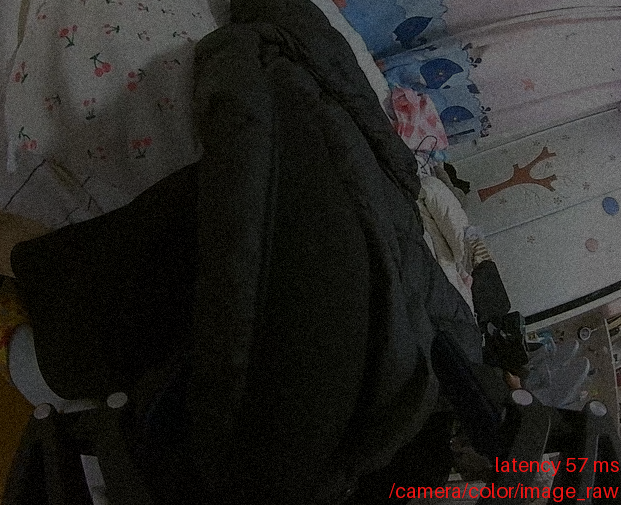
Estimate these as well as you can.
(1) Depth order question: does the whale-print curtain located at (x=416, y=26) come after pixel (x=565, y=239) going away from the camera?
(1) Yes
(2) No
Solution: (2) No
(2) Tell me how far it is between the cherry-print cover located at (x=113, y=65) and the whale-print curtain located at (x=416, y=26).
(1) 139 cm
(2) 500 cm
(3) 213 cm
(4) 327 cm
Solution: (1) 139 cm
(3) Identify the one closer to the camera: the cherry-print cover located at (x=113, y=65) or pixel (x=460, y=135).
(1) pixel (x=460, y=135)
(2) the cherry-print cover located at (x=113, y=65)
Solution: (2) the cherry-print cover located at (x=113, y=65)
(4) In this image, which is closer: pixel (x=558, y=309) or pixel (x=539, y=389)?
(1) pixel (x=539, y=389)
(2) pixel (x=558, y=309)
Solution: (1) pixel (x=539, y=389)
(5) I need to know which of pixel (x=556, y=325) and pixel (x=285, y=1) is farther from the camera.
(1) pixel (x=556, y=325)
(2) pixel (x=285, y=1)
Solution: (1) pixel (x=556, y=325)
